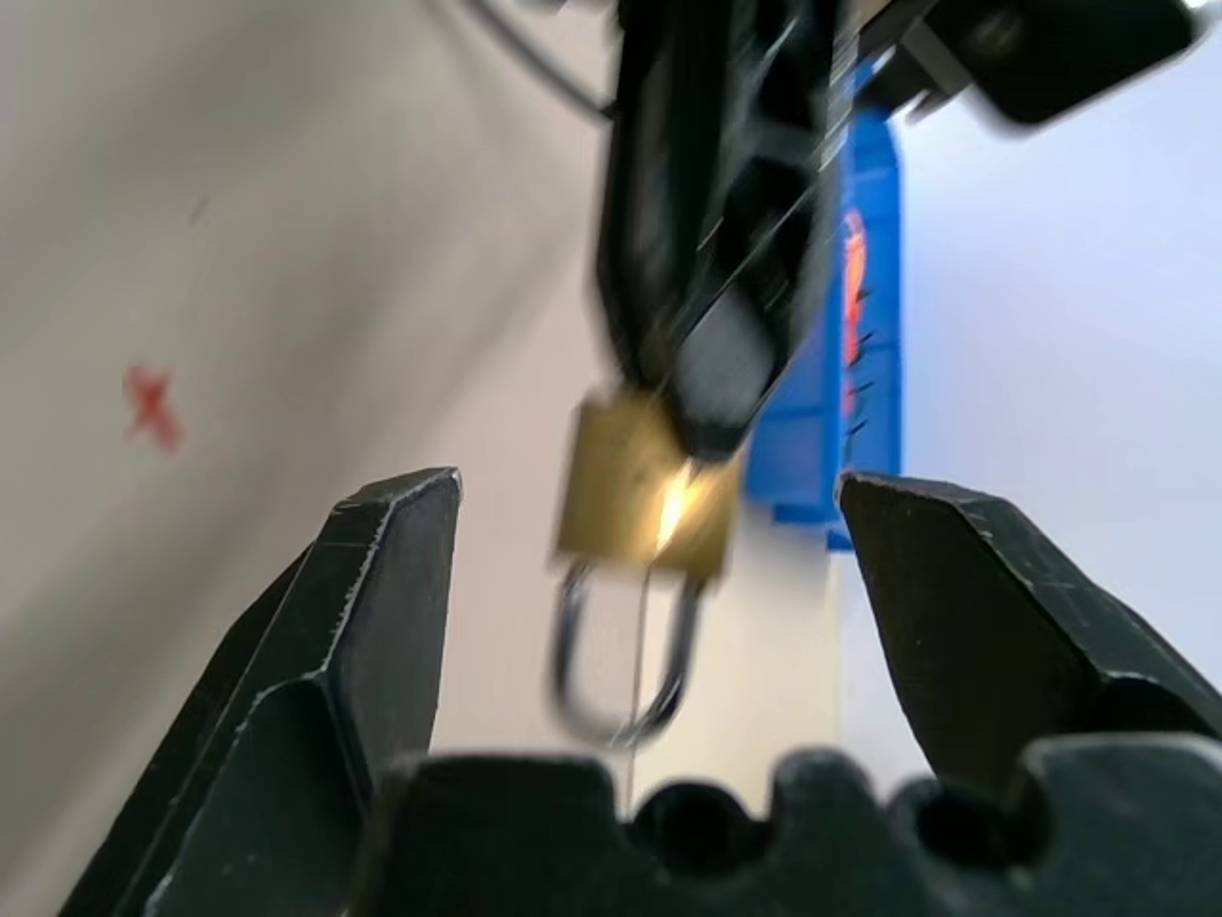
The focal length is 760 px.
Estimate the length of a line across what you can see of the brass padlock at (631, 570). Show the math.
Actual size ~ 2.0 cm
Endpoints: (570, 560), (705, 584)
Size in the image = sqrt((705 - 570)**2 + (584 - 560)**2) = 137 px
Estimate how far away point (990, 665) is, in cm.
7.0
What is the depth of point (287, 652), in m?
0.061
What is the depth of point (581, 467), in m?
0.102
